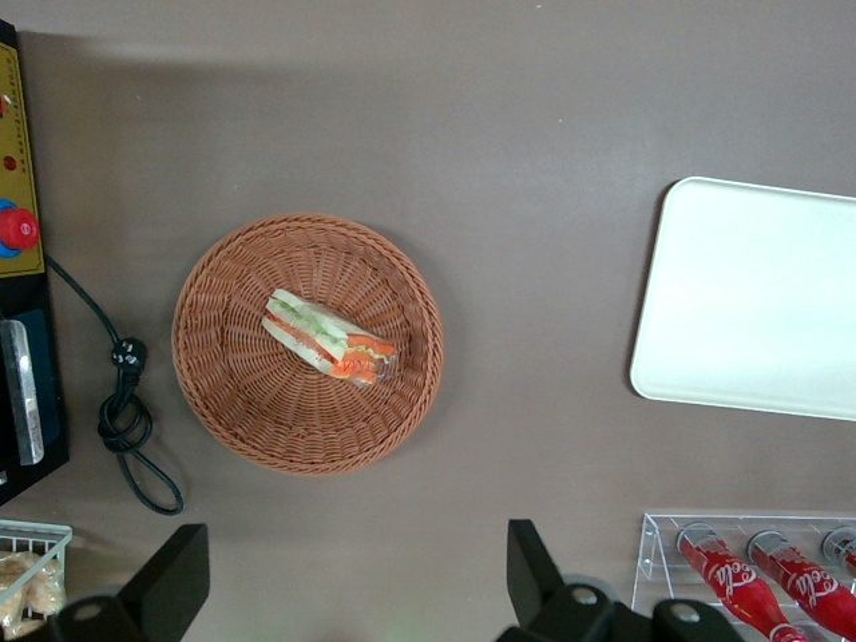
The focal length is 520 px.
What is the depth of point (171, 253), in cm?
59.2
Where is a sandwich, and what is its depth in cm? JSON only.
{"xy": [328, 337], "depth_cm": 49.7}
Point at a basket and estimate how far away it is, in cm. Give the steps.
Position in the image: (226, 401)
Endpoints: (171, 344), (443, 344)
Apparent size = 443 − 171 = 272 px
True size ≈ 29.4 cm
Distance from the camera = focal length × true size / apparent size = 520 × 29.4 / 272 = 56.2 cm
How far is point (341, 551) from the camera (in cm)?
66.4
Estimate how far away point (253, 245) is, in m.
0.56
